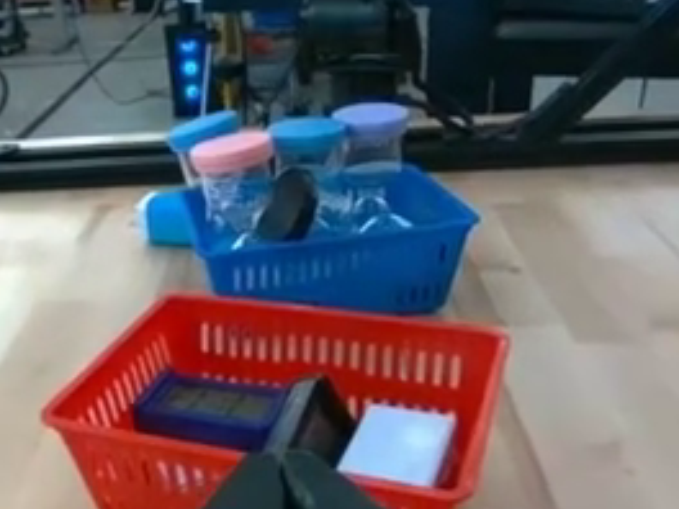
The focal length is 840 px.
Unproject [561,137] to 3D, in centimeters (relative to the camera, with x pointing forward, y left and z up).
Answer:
(74.1, -17.9, 9.4)

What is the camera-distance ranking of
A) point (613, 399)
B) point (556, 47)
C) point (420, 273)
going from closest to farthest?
1. point (613, 399)
2. point (420, 273)
3. point (556, 47)

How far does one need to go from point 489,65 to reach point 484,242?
0.50 meters

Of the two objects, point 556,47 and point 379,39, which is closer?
point 379,39

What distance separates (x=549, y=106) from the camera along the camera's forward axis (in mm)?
725

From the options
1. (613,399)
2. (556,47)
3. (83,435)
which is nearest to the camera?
(83,435)

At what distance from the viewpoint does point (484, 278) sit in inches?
20.91

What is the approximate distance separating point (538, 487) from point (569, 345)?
122mm

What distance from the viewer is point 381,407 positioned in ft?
1.10

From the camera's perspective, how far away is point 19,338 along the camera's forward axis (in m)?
0.46

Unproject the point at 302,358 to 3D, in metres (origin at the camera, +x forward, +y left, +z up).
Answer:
(0.368, 0.018, -0.046)

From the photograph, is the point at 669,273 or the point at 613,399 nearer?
the point at 613,399

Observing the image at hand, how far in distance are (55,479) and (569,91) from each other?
21.09 inches

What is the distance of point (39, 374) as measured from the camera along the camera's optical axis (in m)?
0.42

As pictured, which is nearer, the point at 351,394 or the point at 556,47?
the point at 351,394

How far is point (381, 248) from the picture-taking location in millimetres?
454

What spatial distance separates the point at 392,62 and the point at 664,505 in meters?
0.45

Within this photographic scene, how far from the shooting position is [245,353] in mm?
374

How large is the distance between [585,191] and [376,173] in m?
0.24

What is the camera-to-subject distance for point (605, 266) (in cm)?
54.5

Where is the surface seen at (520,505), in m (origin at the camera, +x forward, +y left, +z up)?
(0.334, -0.070, -0.099)

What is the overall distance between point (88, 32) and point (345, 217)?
5.65m

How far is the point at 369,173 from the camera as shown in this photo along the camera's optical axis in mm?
493
